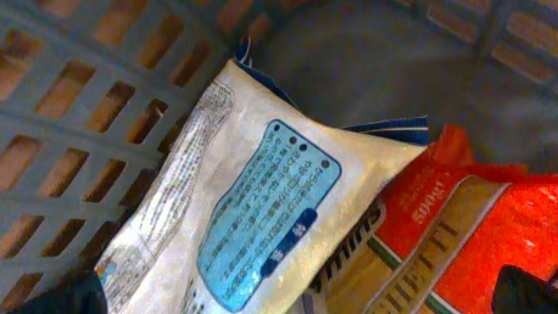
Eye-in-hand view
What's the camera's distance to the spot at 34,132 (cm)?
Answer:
16.0 cm.
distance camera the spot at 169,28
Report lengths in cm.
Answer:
17.5 cm.
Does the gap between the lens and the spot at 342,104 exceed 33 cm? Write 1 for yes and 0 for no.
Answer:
0
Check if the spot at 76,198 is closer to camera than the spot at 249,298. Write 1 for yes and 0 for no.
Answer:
0
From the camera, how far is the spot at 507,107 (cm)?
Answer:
17.8 cm.
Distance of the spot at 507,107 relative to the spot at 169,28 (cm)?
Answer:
15.8 cm.
